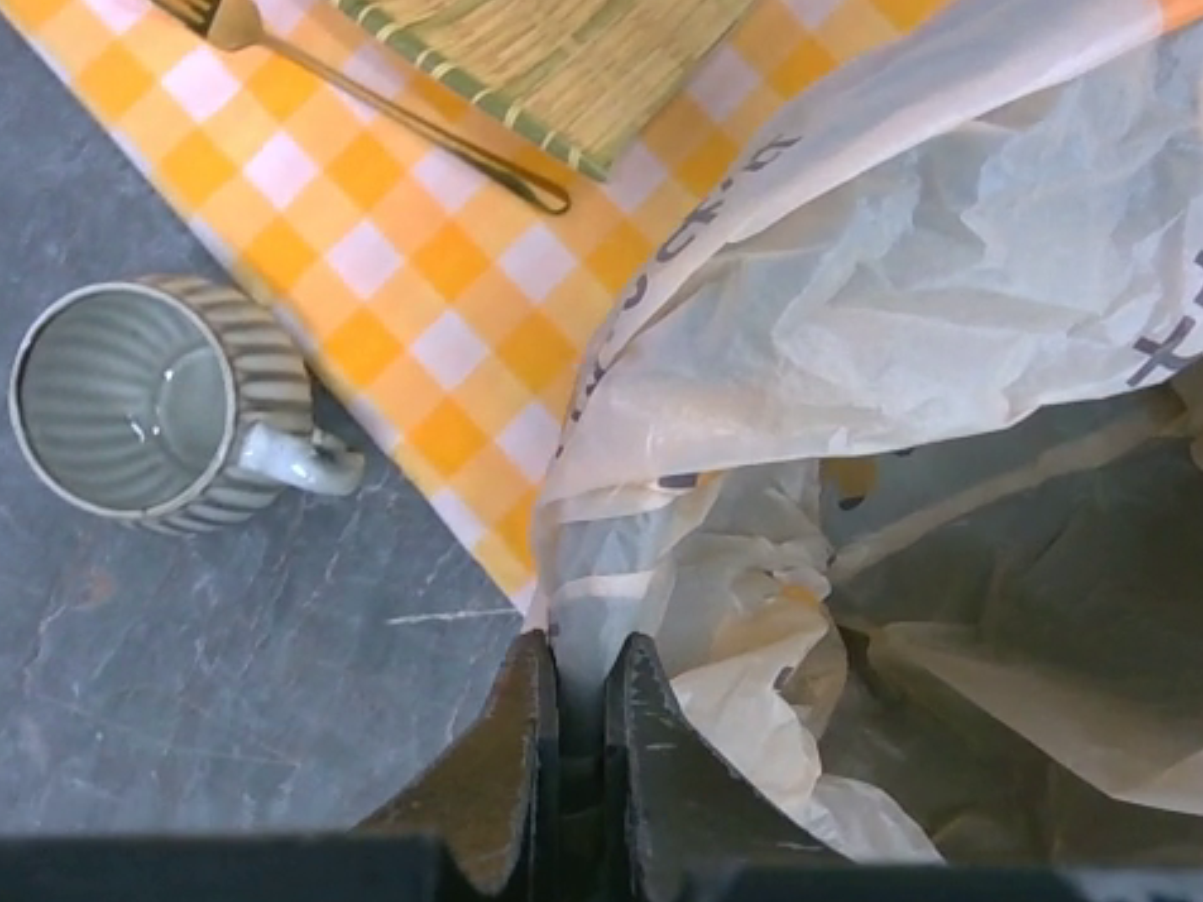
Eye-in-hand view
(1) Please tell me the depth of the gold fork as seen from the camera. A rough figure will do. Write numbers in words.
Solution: four hundred eleven millimetres
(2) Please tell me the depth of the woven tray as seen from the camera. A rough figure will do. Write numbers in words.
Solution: three hundred eighty-six millimetres
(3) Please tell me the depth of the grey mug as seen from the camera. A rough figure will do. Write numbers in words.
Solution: four hundred twenty millimetres
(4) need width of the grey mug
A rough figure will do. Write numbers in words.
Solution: one hundred seven millimetres
